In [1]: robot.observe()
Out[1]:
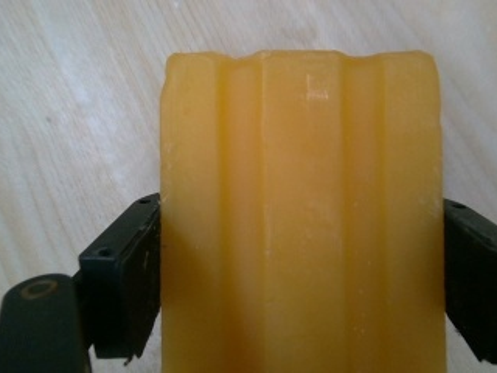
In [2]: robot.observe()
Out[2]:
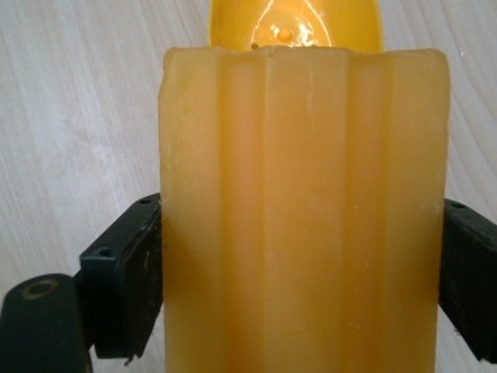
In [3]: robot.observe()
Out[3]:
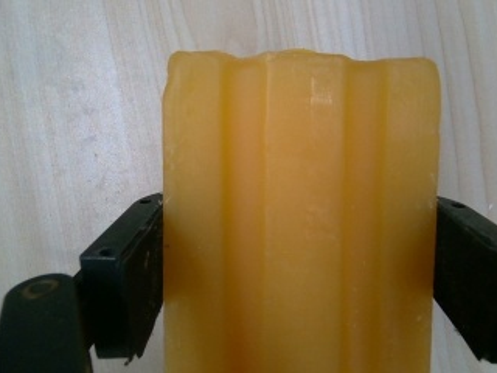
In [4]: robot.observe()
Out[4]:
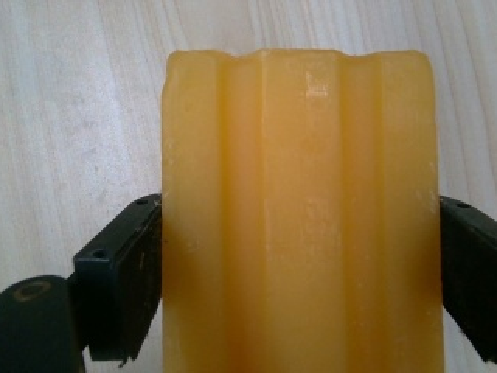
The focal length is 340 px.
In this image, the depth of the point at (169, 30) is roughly 17 centimeters.
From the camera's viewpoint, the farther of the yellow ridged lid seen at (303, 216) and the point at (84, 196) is the point at (84, 196).
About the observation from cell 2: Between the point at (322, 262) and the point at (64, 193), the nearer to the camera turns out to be the point at (322, 262).
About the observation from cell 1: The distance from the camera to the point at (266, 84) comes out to 7 centimeters.
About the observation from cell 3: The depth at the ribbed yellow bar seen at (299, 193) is 8 centimeters.
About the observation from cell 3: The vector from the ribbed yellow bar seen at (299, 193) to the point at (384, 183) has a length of 2 centimeters.
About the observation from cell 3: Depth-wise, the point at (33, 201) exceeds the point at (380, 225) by 10 centimeters.
